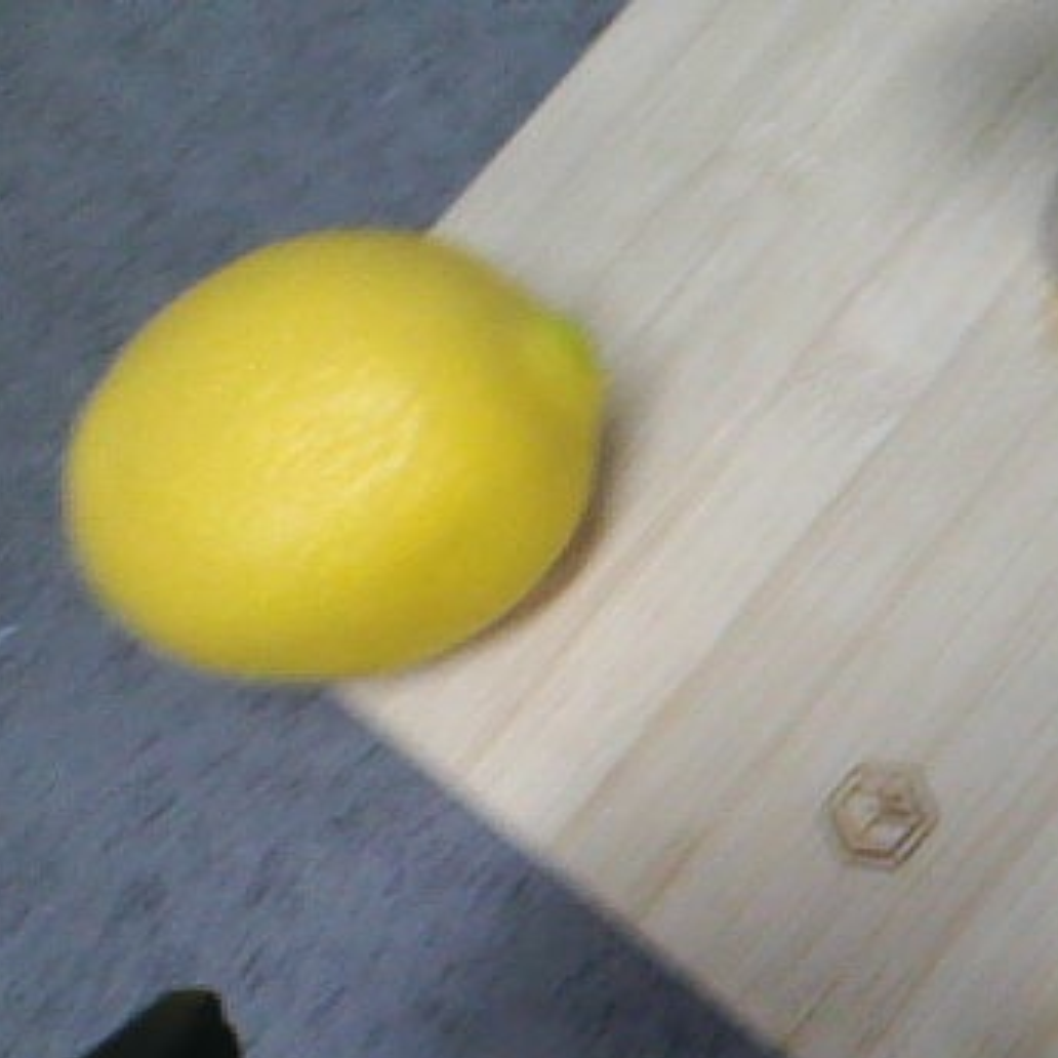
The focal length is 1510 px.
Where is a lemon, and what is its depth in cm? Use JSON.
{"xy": [333, 447], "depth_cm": 20.9}
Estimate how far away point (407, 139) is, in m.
0.32
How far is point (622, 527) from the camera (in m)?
0.27
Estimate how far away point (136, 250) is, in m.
0.33
